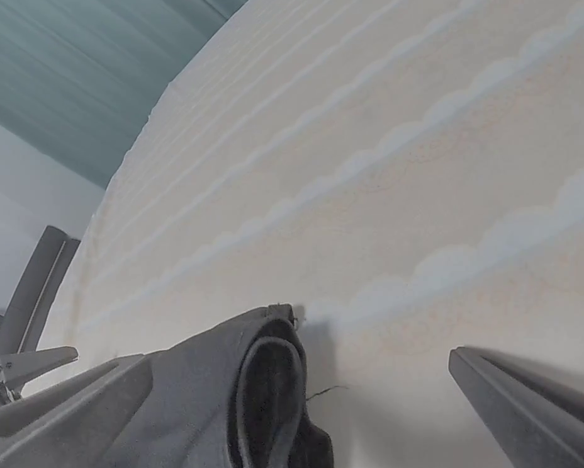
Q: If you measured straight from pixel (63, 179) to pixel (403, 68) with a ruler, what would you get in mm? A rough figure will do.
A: 2554mm.
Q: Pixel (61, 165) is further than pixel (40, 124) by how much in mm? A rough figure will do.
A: 285mm.
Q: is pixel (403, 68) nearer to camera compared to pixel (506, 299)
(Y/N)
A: N.
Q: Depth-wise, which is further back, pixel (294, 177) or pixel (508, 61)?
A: Pixel (294, 177).
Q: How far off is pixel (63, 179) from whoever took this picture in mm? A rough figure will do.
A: 2040mm.
